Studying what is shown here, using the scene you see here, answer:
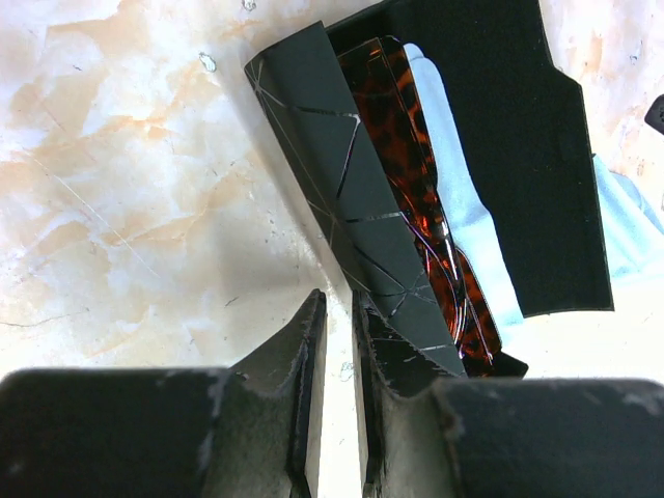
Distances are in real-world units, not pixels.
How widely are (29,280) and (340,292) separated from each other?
0.341 ft

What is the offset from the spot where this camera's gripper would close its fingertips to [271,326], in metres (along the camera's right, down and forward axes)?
(-0.026, 0.010, 0.006)

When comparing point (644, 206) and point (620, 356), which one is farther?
point (620, 356)

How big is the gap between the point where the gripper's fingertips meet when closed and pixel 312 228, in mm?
29

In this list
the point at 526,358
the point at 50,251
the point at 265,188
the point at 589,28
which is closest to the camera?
the point at 50,251

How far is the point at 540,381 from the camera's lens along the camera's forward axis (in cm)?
3.4

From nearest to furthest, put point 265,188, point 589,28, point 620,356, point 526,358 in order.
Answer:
point 265,188, point 589,28, point 526,358, point 620,356

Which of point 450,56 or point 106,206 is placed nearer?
point 106,206

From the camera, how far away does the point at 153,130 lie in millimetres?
125

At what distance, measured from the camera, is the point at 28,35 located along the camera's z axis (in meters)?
0.107

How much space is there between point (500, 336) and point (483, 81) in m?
0.110

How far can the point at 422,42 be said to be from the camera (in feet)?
0.503

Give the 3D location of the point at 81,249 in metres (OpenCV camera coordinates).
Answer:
(-0.078, 0.000, 0.123)

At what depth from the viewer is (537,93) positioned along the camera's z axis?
6.18 inches

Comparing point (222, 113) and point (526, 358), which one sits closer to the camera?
point (222, 113)

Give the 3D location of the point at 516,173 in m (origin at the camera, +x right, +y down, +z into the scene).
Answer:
(0.076, -0.032, 0.172)

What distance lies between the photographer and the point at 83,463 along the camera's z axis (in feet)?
0.098

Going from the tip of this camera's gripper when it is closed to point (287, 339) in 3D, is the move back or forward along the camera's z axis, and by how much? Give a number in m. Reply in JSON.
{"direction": "back", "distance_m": 0.050}

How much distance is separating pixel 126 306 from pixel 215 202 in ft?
0.146

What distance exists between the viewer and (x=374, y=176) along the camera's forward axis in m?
0.123

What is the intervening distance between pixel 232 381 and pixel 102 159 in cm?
10.9

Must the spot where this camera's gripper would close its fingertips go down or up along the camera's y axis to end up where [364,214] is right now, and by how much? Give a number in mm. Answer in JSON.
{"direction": "up", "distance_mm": 30}

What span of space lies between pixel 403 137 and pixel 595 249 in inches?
4.13

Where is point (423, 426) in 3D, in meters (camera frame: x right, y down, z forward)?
(0.009, 0.018, 0.040)

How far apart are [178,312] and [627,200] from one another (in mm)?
222

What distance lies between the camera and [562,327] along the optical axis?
0.235m

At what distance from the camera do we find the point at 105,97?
0.118 meters
